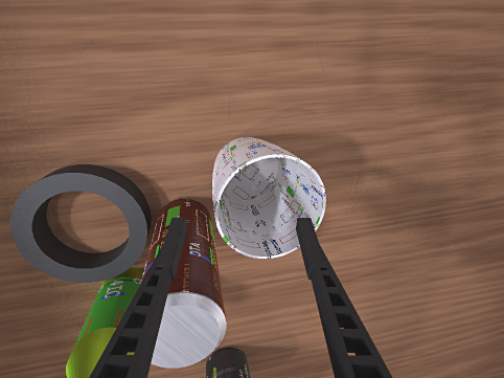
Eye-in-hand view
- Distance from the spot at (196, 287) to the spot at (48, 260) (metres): 0.167
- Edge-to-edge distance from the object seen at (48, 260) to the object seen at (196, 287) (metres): 0.006
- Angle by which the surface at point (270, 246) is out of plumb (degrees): 1
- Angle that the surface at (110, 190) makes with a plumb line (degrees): 90
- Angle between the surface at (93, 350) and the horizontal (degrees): 61
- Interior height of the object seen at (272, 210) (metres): 0.086
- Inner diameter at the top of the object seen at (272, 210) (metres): 0.072
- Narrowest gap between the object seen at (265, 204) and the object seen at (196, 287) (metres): 0.017
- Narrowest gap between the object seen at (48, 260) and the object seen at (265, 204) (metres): 0.065
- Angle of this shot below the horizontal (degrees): 65
